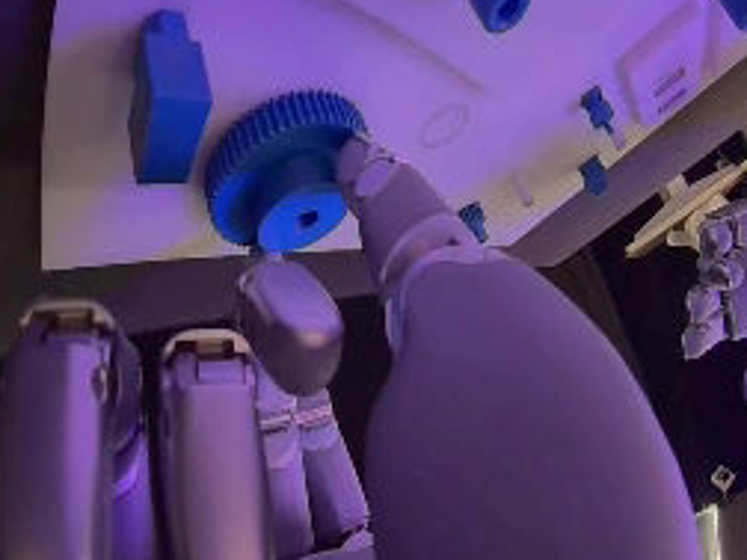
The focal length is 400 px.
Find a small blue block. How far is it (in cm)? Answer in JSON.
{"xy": [173, 93], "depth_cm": 6.5}
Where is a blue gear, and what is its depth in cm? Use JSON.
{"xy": [283, 170], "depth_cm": 12.3}
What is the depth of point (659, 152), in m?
0.368
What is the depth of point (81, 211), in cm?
10.5
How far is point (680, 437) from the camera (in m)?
2.180
